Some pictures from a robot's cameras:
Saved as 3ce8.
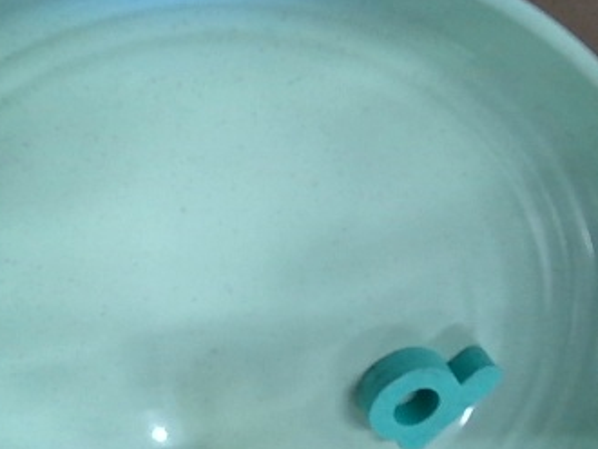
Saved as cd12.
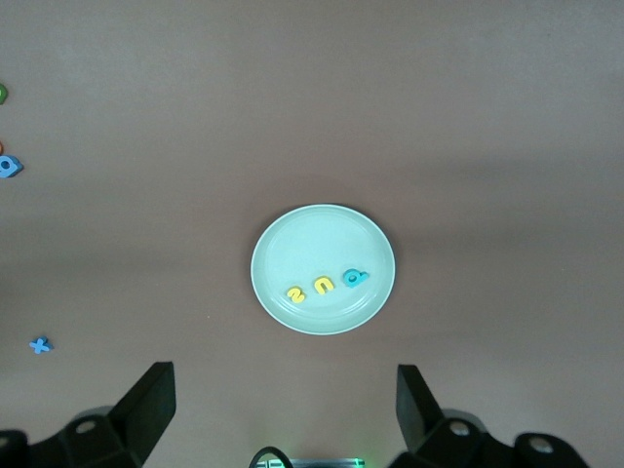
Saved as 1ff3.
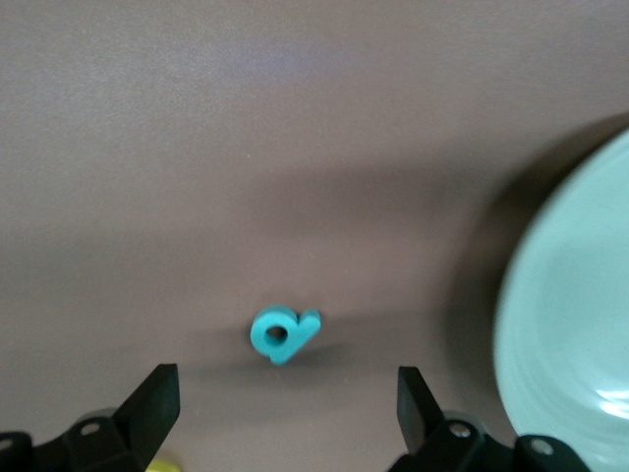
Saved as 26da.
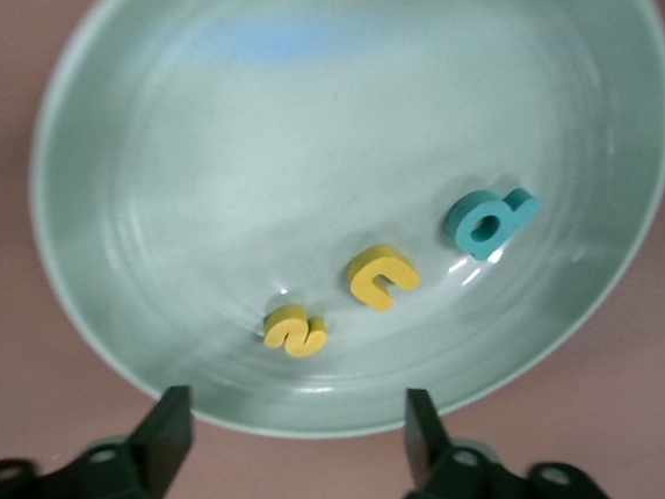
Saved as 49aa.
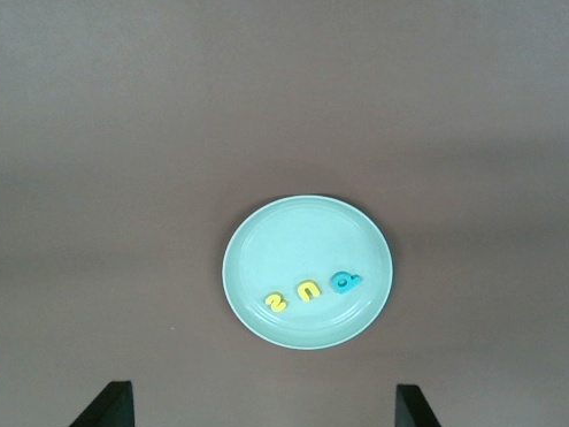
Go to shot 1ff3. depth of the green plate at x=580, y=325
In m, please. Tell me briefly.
Around 0.181 m.

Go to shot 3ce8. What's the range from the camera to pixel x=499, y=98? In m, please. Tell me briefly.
About 0.133 m.

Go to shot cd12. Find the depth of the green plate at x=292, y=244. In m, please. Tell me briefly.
Close to 0.527 m.

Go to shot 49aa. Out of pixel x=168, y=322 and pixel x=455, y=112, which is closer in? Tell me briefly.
Pixel x=455, y=112, it seems.

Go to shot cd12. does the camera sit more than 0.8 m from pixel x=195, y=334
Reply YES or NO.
NO

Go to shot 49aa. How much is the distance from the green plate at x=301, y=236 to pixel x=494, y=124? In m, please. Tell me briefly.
approx 0.247 m

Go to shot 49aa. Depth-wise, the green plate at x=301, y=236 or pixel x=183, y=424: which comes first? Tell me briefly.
The green plate at x=301, y=236 is nearer the lens.

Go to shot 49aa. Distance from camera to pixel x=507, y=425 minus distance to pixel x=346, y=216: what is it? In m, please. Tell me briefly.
0.090 m behind.

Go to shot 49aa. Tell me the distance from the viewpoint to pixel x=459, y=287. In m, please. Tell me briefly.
Its depth is about 0.539 m.

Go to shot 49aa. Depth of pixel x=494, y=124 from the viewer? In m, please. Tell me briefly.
0.481 m from the camera.

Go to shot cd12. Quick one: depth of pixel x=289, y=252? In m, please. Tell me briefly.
0.532 m.

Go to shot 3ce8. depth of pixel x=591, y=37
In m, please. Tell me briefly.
Approximately 0.145 m.

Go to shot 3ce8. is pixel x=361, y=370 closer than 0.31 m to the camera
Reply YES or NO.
YES

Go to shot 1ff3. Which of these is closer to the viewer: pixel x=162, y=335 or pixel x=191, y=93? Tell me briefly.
pixel x=191, y=93

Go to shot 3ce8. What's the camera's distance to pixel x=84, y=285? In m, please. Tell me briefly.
Approximately 0.146 m.

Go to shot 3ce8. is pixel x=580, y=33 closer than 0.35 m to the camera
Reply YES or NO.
YES

